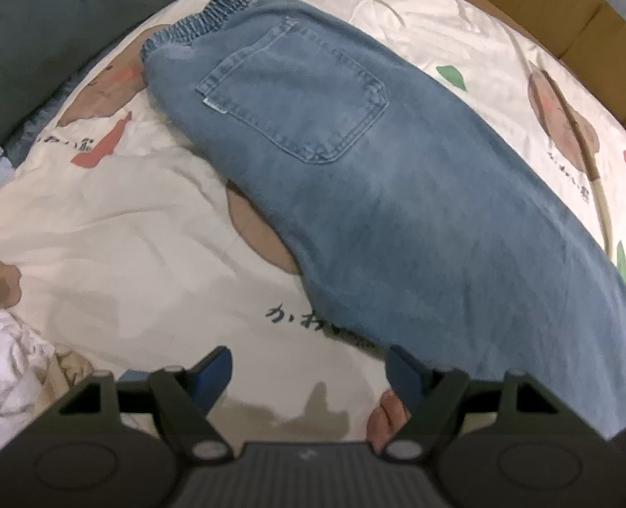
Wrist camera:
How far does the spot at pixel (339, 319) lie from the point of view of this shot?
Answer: about 26.1 cm
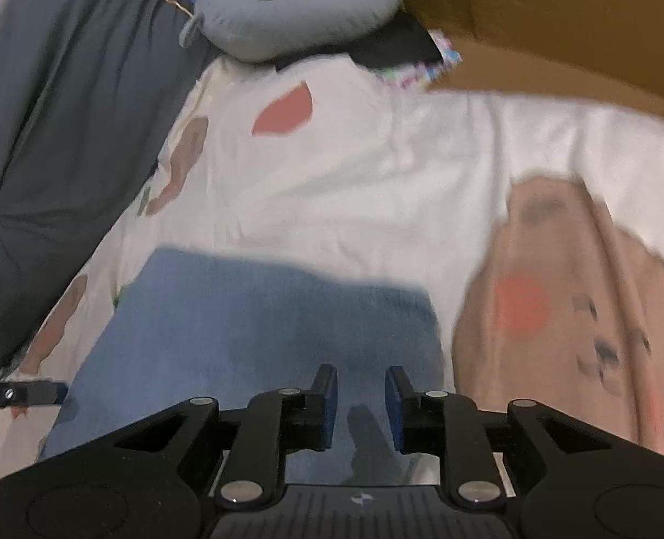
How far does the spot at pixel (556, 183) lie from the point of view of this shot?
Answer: about 24.0 cm
